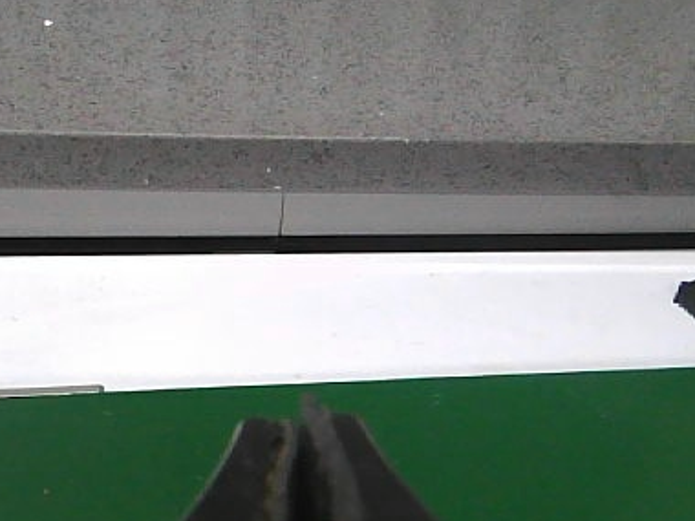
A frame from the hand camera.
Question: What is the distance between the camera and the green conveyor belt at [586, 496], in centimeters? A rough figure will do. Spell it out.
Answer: forty centimetres

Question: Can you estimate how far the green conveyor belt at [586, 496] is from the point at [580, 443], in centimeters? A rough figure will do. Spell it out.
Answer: three centimetres

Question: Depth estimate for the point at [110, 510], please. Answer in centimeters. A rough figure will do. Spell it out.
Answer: thirty-seven centimetres

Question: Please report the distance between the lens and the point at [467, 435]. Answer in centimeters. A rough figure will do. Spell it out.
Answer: forty-two centimetres

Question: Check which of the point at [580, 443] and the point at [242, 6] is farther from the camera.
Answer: the point at [242, 6]

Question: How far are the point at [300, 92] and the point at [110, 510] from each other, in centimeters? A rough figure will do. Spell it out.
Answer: thirty-three centimetres

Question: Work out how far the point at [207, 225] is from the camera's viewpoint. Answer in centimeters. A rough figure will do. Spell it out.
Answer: sixty-one centimetres

